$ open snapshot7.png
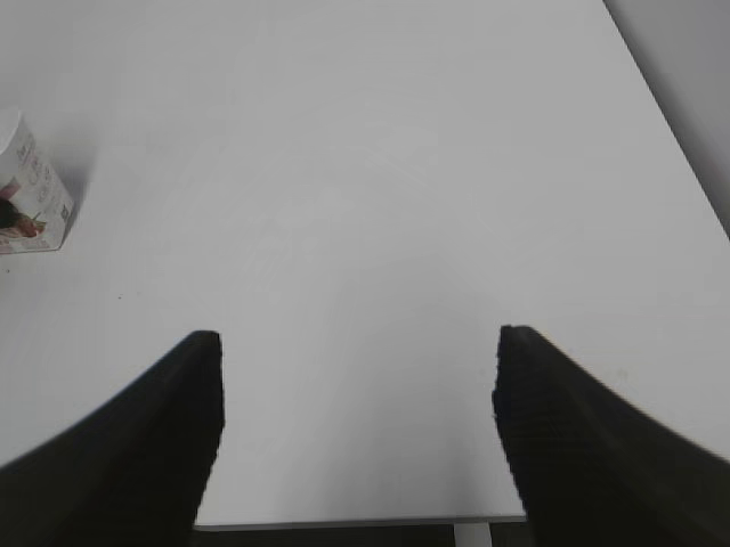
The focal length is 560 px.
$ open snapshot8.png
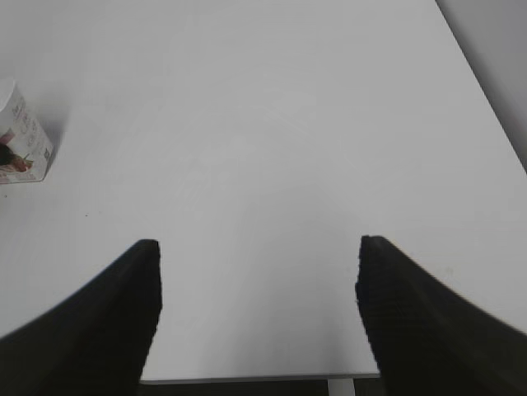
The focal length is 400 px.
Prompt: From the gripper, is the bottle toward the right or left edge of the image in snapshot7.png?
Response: Left.

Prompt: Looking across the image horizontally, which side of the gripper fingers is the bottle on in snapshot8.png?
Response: Left.

